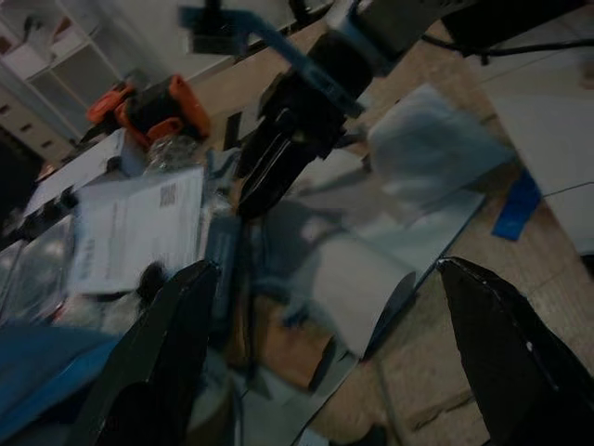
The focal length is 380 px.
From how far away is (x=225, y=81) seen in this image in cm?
61.1

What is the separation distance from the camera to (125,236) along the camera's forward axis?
31.6cm

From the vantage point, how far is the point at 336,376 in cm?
23.8

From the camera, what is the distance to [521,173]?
270 millimetres

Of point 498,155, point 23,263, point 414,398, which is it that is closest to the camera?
point 414,398

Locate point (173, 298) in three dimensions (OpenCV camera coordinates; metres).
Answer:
(-0.028, 0.017, 0.082)

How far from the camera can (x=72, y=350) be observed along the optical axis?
0.621 feet

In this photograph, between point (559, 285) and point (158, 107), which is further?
point (158, 107)

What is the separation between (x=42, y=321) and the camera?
361 millimetres

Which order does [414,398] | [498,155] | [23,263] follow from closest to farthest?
[414,398]
[498,155]
[23,263]

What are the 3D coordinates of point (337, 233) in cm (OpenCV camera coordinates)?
(2.9, 0.9, 29.1)

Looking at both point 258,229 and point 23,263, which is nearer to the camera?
point 258,229

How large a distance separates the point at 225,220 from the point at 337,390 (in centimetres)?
14.5

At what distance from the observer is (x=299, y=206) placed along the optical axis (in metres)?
0.33

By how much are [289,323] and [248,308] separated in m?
0.04

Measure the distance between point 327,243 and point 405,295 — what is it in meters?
0.07

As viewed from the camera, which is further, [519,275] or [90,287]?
[90,287]

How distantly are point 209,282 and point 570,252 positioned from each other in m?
0.22

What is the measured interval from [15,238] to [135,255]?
0.36 m

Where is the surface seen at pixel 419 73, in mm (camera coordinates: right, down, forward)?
(125, -154, 387)

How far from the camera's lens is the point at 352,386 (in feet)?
0.76

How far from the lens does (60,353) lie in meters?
0.18

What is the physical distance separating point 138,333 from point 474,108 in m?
0.34
